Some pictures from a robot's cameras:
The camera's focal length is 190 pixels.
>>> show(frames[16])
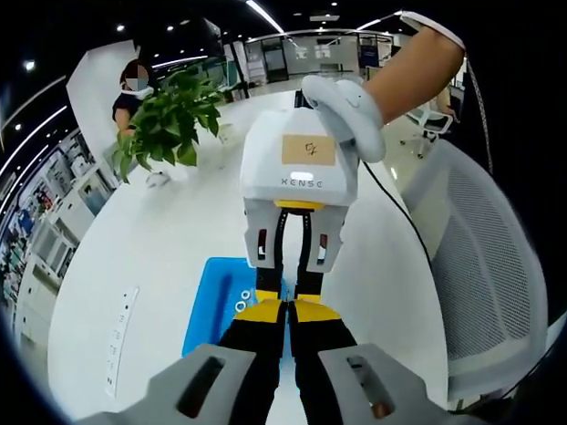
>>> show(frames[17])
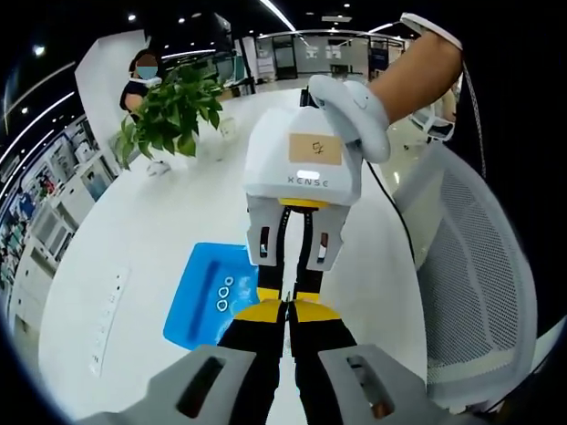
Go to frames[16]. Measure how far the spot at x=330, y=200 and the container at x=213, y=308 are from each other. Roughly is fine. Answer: 265 mm
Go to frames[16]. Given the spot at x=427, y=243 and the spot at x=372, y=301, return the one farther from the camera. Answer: the spot at x=427, y=243
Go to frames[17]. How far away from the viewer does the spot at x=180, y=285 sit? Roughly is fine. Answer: 241 mm
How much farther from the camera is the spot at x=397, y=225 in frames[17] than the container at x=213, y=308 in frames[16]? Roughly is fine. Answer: 64 mm
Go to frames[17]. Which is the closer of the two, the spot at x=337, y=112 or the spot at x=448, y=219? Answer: the spot at x=337, y=112
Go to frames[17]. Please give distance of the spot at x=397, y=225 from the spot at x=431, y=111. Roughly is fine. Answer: 1837 mm
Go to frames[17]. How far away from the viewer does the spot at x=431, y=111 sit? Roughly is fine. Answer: 1265 mm
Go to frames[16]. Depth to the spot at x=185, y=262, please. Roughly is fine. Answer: 349 mm
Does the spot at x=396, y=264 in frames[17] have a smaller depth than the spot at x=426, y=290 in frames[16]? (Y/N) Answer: N
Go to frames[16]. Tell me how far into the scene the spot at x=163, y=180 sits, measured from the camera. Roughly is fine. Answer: 603 mm
